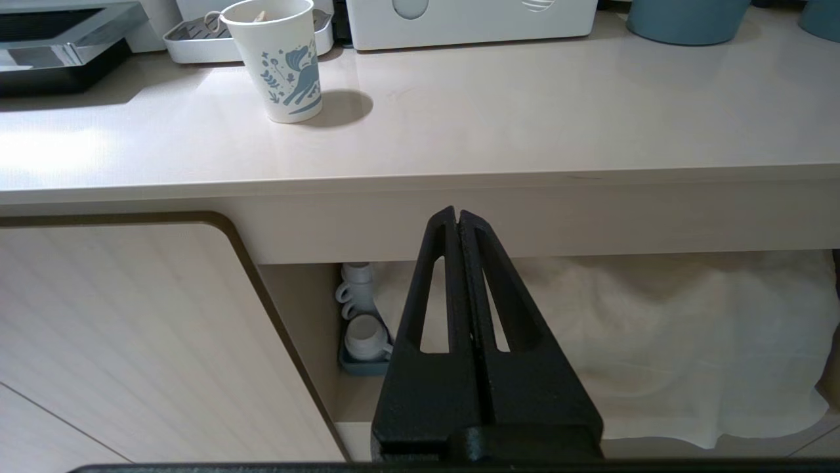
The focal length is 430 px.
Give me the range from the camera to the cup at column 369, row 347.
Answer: It's roughly 70.2cm from the lens.
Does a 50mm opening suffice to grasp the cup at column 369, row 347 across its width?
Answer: No
